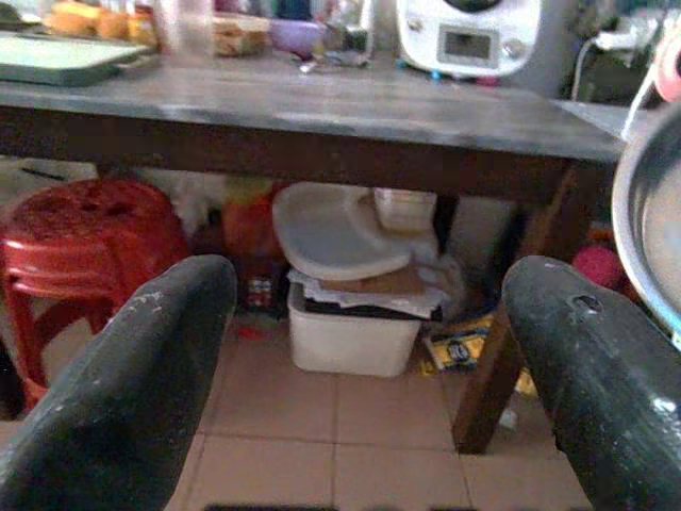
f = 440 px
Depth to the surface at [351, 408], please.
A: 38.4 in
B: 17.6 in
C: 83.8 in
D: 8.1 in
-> A
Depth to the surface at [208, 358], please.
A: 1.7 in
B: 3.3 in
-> B
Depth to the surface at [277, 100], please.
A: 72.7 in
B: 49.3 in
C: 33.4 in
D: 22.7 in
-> D
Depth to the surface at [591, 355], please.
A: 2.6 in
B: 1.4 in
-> A
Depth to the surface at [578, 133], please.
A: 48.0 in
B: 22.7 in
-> B
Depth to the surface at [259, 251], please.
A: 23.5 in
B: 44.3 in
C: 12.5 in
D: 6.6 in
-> B
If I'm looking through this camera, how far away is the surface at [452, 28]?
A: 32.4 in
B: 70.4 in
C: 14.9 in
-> A
